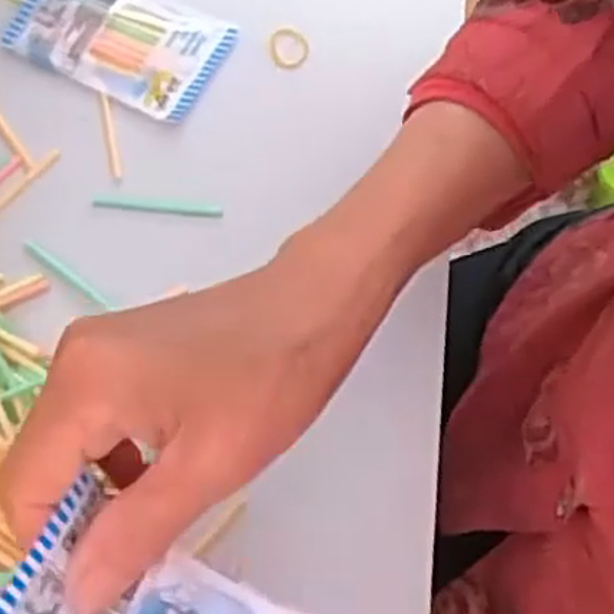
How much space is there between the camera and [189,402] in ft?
0.858

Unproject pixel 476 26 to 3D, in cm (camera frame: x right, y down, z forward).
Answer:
(6.1, -10.1, 33.5)

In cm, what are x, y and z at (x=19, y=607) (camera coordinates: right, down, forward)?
(-7.7, 8.1, 25.3)

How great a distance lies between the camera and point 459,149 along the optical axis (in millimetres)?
311

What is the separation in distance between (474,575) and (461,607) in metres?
0.019

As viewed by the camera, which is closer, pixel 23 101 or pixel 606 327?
pixel 606 327

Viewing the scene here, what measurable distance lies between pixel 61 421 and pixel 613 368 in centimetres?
21.9

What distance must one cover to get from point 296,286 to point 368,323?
2.4 cm

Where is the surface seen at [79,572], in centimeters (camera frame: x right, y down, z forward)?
(-6.4, 7.5, 26.6)

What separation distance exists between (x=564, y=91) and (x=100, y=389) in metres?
0.183

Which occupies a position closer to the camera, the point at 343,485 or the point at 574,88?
the point at 574,88

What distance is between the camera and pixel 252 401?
0.267 metres

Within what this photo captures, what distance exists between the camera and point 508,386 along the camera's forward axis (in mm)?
477

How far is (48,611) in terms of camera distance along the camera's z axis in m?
0.263

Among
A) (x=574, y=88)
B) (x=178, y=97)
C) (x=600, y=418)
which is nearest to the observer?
(x=574, y=88)

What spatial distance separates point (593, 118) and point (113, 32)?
245mm

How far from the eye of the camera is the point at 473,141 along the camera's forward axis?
12.27 inches

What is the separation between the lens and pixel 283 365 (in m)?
0.269

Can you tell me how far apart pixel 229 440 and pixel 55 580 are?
2.46 inches

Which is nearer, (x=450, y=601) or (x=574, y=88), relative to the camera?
(x=574, y=88)

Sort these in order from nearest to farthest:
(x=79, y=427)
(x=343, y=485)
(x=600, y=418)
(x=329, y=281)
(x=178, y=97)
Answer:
(x=79, y=427)
(x=329, y=281)
(x=600, y=418)
(x=178, y=97)
(x=343, y=485)

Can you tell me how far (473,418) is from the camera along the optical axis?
493mm

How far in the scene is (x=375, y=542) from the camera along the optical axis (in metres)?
0.502
